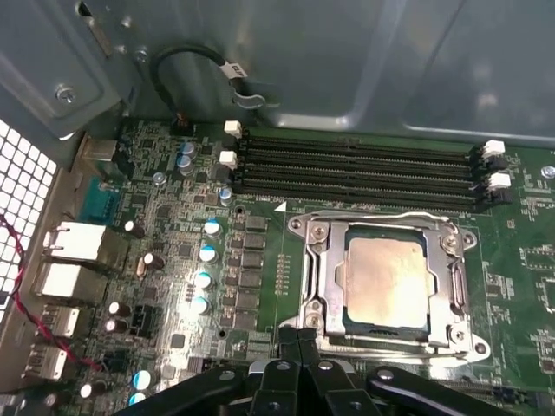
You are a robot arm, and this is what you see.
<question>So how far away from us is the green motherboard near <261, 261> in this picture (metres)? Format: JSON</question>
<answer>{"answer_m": 0.181}</answer>
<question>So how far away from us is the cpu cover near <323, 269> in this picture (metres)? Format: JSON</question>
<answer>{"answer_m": 0.176}</answer>
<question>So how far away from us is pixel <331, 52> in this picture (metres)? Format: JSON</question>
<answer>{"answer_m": 0.162}</answer>
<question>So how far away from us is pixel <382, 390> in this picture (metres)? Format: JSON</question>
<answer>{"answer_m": 0.102}</answer>
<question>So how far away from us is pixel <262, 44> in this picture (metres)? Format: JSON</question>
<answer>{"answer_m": 0.162}</answer>
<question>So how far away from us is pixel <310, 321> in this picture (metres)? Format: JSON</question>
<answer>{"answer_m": 0.167}</answer>
